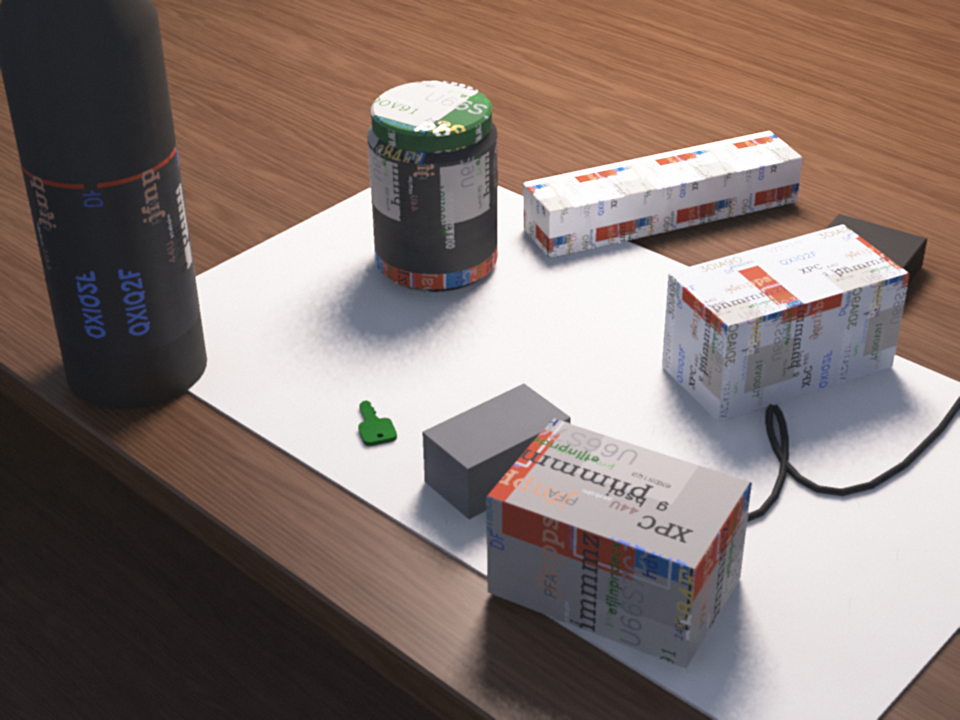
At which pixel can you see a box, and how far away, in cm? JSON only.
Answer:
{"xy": [782, 321], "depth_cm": 87.4}

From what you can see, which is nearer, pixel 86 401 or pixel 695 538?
pixel 695 538

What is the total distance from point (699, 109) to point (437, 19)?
0.30m

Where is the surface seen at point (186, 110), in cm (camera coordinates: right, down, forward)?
(-24.6, -20.9, 125.6)

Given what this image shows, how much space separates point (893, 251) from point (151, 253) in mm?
491

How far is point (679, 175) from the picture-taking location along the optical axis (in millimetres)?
1069

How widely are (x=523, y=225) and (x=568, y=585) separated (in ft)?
1.30

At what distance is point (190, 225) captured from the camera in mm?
1100

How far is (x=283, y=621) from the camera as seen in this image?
198.9 centimetres

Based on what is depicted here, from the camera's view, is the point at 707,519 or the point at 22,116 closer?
the point at 707,519

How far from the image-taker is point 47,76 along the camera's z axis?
0.79 meters

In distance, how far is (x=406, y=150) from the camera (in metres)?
0.96

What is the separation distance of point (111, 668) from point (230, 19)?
912mm

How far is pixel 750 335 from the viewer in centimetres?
86.8

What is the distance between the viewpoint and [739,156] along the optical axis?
1091mm

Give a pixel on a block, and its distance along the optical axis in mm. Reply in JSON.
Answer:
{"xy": [483, 445], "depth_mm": 824}

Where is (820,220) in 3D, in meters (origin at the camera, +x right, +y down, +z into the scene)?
(0.248, -0.102, 1.094)

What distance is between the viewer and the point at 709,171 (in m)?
1.07

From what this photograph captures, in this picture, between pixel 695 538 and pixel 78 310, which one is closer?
pixel 695 538
